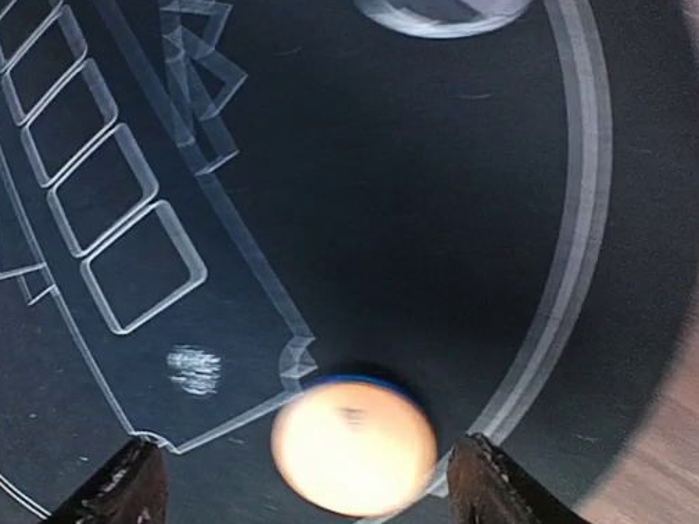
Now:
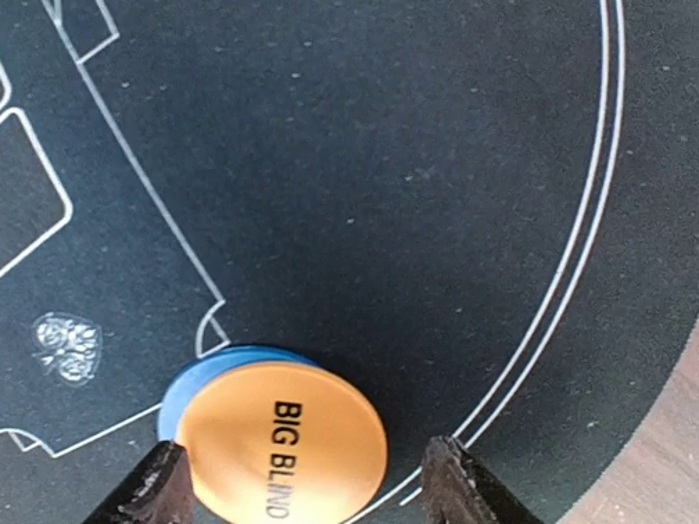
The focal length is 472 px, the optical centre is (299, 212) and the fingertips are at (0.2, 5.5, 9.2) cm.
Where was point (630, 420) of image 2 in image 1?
[631, 438]
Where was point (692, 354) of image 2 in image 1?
[687, 382]
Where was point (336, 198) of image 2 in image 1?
[389, 267]
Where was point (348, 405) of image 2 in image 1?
[404, 410]
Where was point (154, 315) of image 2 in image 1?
[262, 347]
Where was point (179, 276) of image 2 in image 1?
[278, 320]
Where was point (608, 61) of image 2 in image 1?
[585, 154]
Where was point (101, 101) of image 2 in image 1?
[226, 199]
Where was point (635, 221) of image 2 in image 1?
[621, 263]
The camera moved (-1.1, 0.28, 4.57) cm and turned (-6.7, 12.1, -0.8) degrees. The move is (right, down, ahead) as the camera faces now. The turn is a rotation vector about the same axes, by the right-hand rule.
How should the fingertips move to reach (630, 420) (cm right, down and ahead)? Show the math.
Same point in image 1: (631, 438)
Lens distortion: noticeable, but triangulation still works here
Corrected for the turn = (631, 438) rotated by (6.7, -12.1, 0.8) degrees = (487, 357)
Shift in x = 487 − 630 = -143 px
Pixels from centre = 487 − 299 = 188 px
Depth = (focal length × move right − pixels from centre × move ahead) ÷ shift = (472 × (-1.1) − 188 × 4.57) ÷ (-143) = (-519.2 − 859.16) ÷ (-143) = -1378.36 ÷ (-143) = 9.6 cm
Right of the camera ≈ 8.9 cm
Down from the camera ≈ 5.6 cm
Offset = (right, down, depth) − fingertips = (8.9, 5.6, 9.6) − (0.2, 5.5, 9.2) = (8.7, 0.1, 0.4) cm
Would the fingertips close on that exact spot? no
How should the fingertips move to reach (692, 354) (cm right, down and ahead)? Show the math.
Same point in image 1: (687, 382)
Lens distortion: noticeable, but triangulation still works here
Corrected for the turn = (687, 382) rotated by (6.7, -12.1, 0.8) degrees = (532, 308)
Shift in x = 532 − 692 = -160 px
Pixels from centre = 532 − 299 = 233 px
Depth = (focal length × move right − pixels from centre × move ahead) ÷ shift = (472 × (-1.1) − 233 × 4.57) ÷ (-160) = (-519.2 − 1064.81) ÷ (-160) = -1584.01 ÷ (-160) = 9.9 cm
Right of the camera ≈ 11.4 cm
Down from the camera ≈ 4.1 cm
Offset = (right, down, depth) − fingertips = (11.4, 4.1, 9.9) − (0.2, 5.5, 9.2) = (11.2, -1.4, 0.7) cm
Would the fingertips close on that exact spot? no
